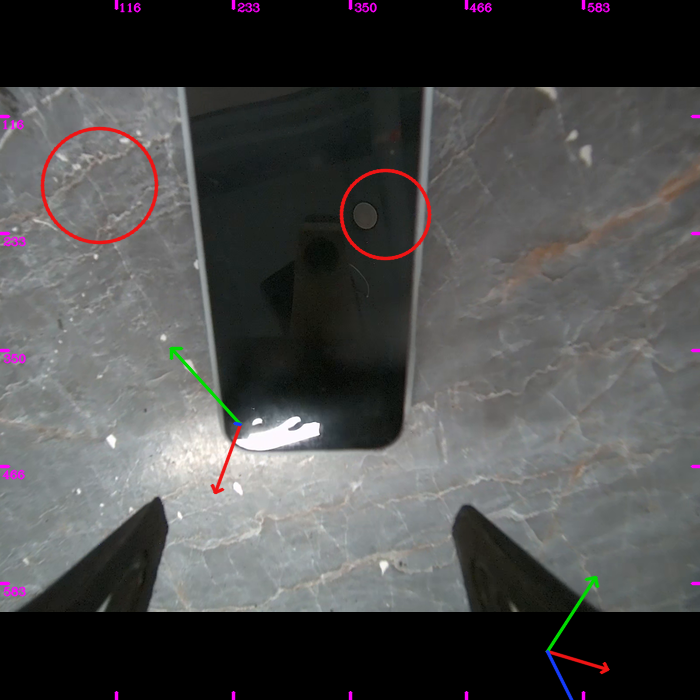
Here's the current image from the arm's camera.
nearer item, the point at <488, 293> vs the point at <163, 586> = The point at <488, 293>.
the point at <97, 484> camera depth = 120 mm.
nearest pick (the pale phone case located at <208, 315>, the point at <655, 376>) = The pale phone case located at <208, 315>.
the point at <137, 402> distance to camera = 112 mm.
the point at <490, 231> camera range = 112 mm.
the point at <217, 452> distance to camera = 122 mm.
